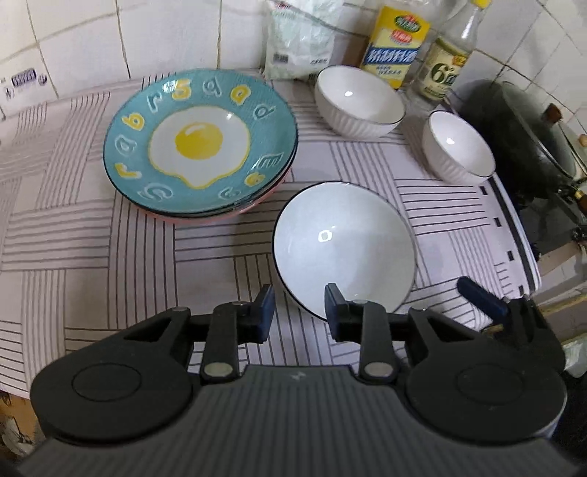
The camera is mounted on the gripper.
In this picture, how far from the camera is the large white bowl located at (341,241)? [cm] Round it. 25
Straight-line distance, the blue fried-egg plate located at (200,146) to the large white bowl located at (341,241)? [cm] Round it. 17
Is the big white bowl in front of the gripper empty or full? The big white bowl is empty.
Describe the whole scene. A black gripper reaches over a table covered with a striped and patterned cloth. On the table are a blue plate with a fried-egg design, a large white bowl and two smaller white cups or bowls. Some packages and a bottle stand at the back near a white tiled wall, and a dark pan with a lid is at the right.
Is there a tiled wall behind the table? Yes, there is.
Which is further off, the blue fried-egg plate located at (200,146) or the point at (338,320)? blue fried-egg plate located at (200,146)
